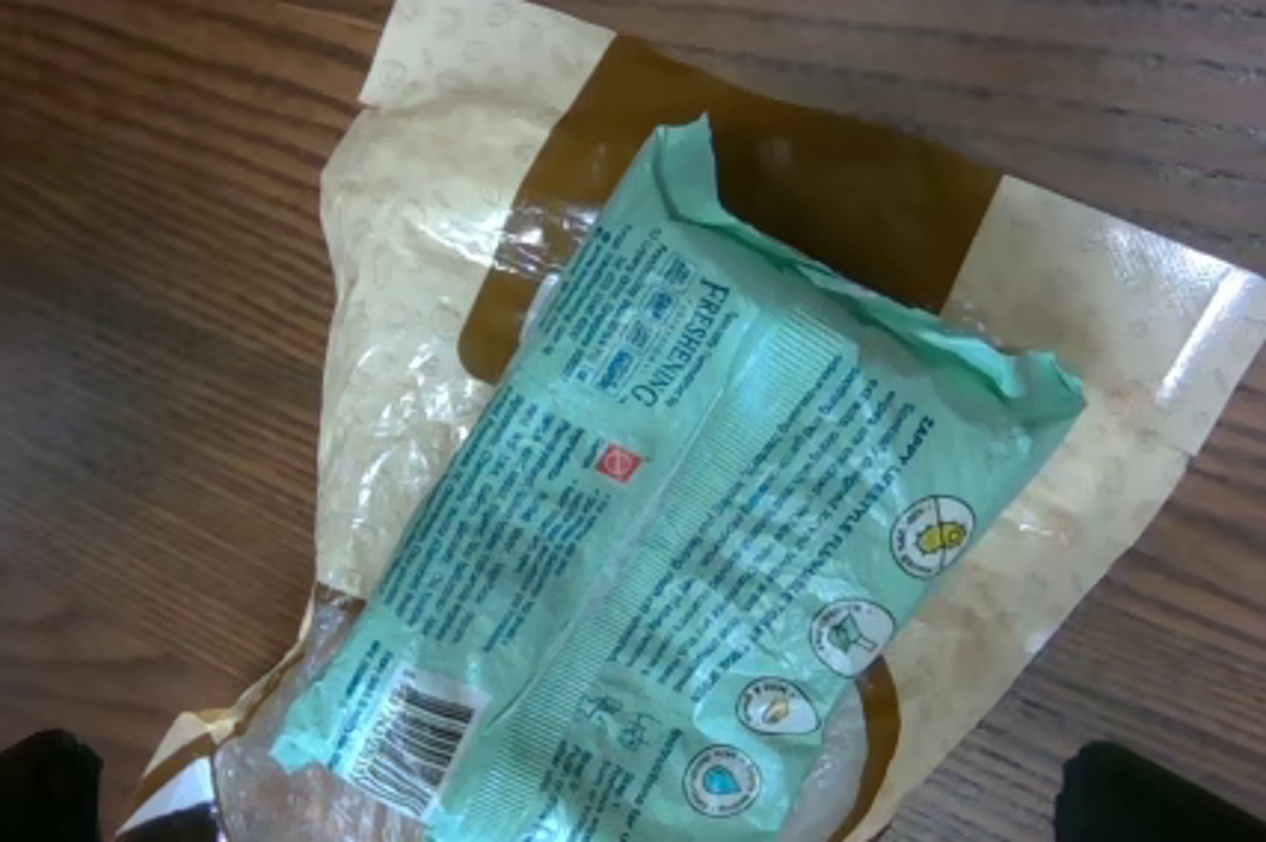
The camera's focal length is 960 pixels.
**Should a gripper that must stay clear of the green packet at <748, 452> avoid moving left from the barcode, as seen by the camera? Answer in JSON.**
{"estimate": "no"}

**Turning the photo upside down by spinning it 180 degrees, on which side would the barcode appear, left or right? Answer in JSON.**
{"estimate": "right"}

